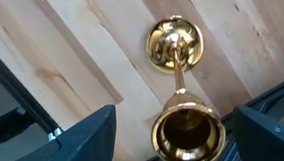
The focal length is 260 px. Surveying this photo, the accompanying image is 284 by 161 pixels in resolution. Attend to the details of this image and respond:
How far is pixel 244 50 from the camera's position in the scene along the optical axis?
0.292m

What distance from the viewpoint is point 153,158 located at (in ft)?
1.162

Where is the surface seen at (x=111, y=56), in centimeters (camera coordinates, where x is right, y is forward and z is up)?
(-3.6, 30.9, 2.8)

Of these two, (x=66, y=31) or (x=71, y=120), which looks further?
(x=71, y=120)

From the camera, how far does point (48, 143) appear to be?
0.239 ft

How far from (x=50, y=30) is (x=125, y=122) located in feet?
0.482

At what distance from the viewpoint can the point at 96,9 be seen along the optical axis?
0.953 ft

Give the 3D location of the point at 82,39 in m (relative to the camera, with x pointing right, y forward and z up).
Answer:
(-0.070, 0.305, 0.048)

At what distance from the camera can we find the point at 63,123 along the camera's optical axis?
1.144 feet

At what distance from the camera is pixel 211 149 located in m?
0.121

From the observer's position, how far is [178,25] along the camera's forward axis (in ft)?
0.936

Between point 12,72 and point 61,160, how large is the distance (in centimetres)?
30.3

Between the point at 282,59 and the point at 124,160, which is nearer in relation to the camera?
the point at 282,59

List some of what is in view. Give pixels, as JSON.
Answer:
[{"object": "gold candle stick holder", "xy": [175, 98]}]

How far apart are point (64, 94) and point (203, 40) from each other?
7.28 inches

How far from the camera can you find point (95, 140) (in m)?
0.079

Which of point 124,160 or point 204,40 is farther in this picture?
point 124,160

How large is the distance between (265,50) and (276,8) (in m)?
0.048
